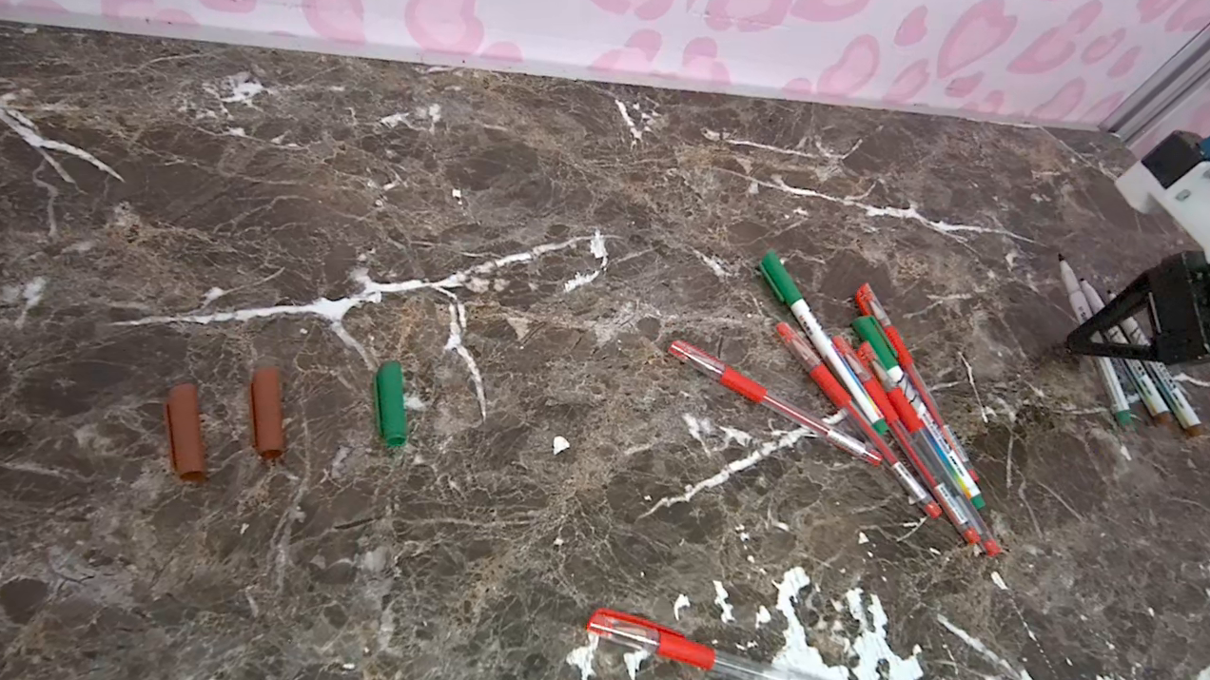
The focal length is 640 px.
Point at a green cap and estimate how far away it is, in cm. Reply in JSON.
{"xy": [389, 403], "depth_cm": 32.8}
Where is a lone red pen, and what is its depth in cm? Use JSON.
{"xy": [723, 658], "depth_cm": 31.8}
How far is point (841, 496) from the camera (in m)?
0.39
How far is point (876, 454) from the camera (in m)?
0.41
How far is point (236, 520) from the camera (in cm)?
29.1
